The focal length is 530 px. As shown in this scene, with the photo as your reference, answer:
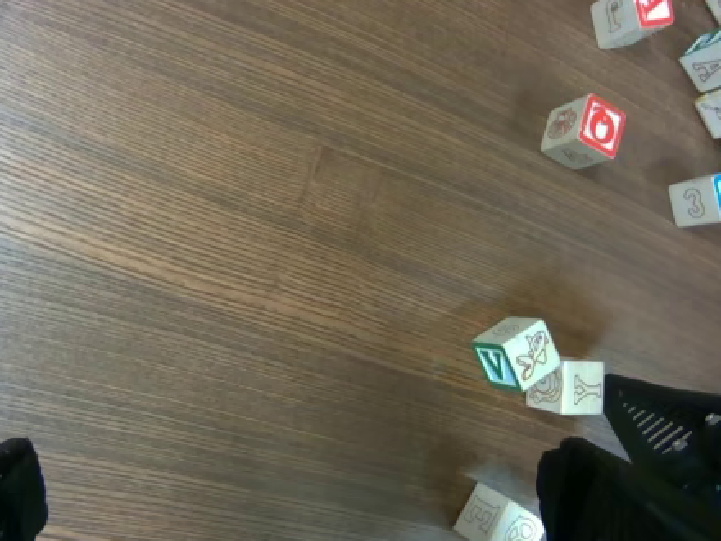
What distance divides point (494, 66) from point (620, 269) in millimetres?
156

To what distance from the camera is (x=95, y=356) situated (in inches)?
9.22

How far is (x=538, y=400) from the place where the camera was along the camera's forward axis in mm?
313

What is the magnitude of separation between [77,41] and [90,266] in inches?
4.21

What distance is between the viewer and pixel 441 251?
31.3 centimetres

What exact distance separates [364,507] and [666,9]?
352 mm

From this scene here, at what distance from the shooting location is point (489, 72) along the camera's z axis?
0.334 metres

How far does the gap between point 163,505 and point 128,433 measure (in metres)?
0.039

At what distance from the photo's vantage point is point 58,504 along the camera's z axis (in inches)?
8.83

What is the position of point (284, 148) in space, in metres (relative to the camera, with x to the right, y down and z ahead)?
(-0.041, -0.064, 0.278)

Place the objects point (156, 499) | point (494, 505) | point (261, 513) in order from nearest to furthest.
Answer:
point (156, 499) < point (261, 513) < point (494, 505)

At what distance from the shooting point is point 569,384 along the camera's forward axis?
308mm

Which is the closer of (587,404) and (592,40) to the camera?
(587,404)

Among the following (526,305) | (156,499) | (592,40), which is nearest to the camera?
(156,499)

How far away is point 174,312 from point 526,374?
188 millimetres

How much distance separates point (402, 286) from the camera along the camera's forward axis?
30.2cm

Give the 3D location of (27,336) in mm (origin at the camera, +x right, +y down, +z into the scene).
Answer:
(-150, 30, 223)

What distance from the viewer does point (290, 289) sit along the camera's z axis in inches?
10.83

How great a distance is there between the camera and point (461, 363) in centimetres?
31.5

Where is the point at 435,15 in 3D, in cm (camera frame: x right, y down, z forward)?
(4.3, -15.0, 32.1)

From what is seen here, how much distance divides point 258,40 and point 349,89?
0.182ft

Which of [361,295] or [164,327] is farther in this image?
[361,295]

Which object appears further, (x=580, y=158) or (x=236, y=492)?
(x=580, y=158)
